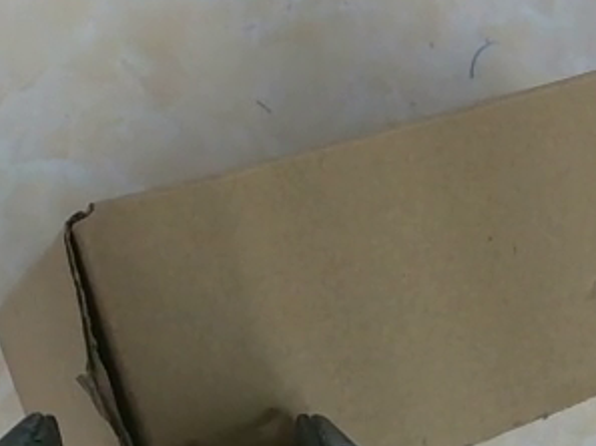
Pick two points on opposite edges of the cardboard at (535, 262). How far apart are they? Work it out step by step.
True span: about 5.9 cm
Edge pixels: (492, 104), (573, 403)
Span in pixels = sqrt((573 - 492)^2 + (403 - 104)^2) = 310 px
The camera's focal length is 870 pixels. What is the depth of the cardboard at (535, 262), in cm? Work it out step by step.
Depth = focal length * true span / span in pixels = 870 * 5.9 / 310 = 16.6 cm
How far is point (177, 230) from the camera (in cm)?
14.9
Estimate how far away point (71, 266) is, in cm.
14.7
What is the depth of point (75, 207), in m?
0.327
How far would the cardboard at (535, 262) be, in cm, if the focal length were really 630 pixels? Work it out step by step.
Depth = focal length * true span / span in pixels = 630 * 5.9 / 310 = 12.0 cm
